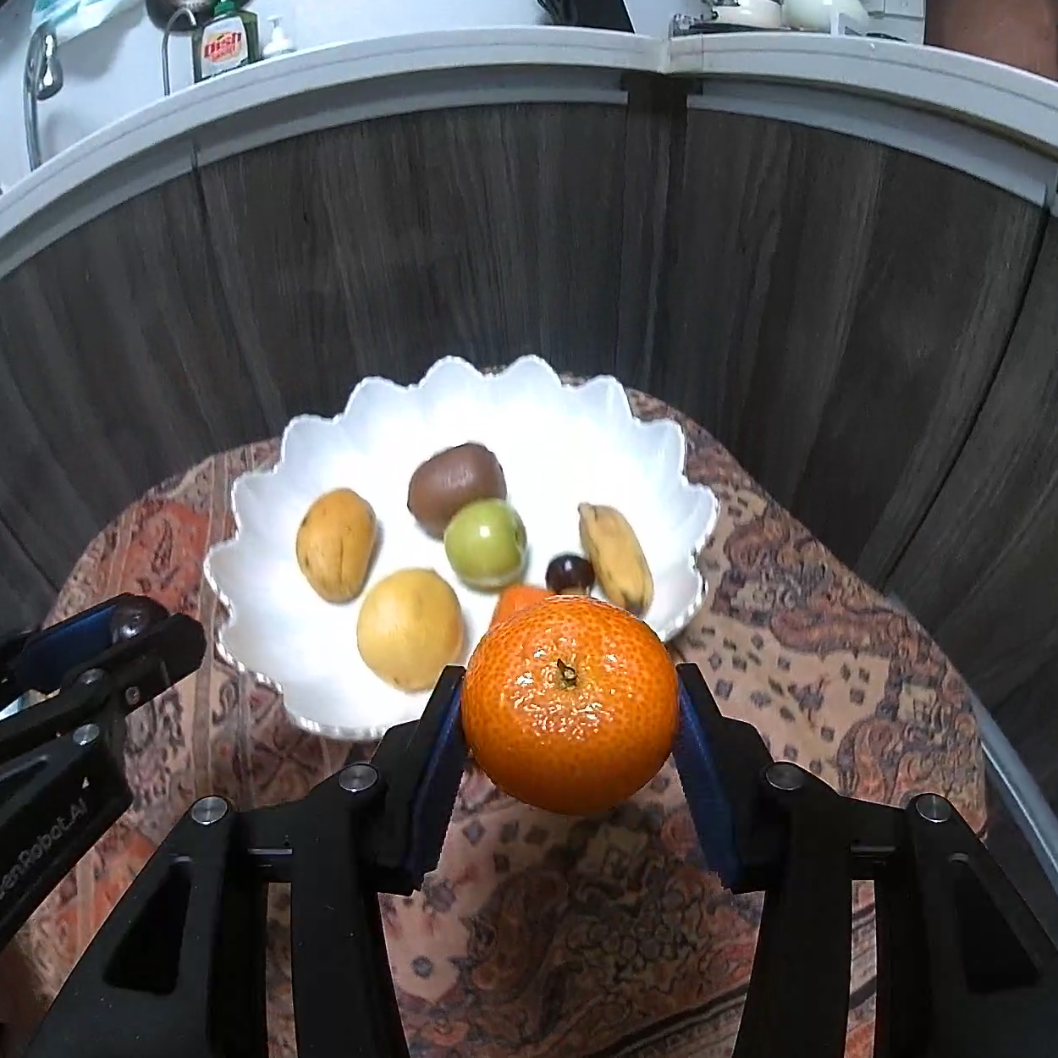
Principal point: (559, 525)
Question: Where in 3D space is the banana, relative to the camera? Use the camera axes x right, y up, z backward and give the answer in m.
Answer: 0.023, -0.002, -0.284

